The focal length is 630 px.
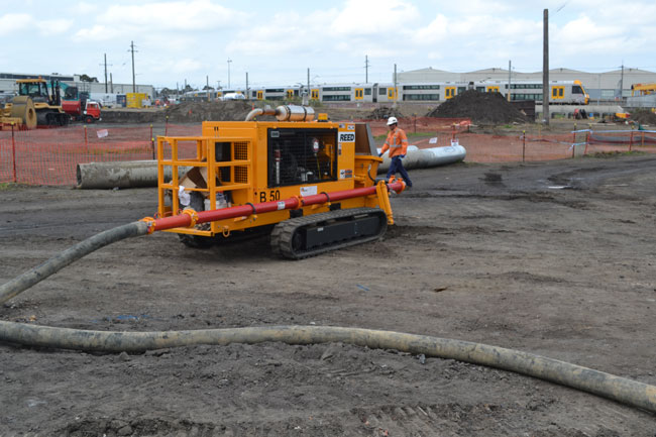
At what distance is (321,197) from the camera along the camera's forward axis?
10.2 m

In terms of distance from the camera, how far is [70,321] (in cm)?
617

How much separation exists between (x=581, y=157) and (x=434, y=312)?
22.5 meters

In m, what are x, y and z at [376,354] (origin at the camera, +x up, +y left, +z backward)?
(-1.14, -0.41, -5.25)

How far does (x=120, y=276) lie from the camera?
27.3 feet

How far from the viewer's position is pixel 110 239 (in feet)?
22.5

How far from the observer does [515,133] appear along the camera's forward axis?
37.0 metres

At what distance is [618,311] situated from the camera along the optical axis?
22.6ft

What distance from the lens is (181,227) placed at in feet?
28.5

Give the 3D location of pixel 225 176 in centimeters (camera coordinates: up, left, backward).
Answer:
(63, 153, -941)

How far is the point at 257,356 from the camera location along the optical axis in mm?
5152

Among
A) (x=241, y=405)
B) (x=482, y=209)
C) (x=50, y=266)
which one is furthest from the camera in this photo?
(x=482, y=209)

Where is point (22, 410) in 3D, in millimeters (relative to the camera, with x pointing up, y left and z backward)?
(-1306, 2080, -4293)

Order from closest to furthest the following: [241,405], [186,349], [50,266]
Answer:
[241,405] < [186,349] < [50,266]

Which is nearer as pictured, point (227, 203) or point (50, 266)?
point (50, 266)

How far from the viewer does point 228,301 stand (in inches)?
282

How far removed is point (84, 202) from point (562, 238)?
10.3m

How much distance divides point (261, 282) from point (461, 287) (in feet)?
8.38

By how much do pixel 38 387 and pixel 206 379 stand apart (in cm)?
123

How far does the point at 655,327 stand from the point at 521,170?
661 inches

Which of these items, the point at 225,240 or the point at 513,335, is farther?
the point at 225,240

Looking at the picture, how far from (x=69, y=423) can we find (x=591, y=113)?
6705 centimetres

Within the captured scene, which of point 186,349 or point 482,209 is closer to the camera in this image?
point 186,349
